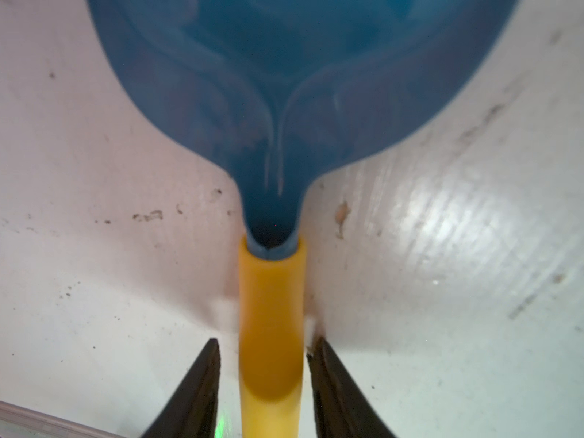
[request] Please estimate the fingertips' distance from the yellow handle at (280, 377). (in meters) Just the number.
[reply] 0.019
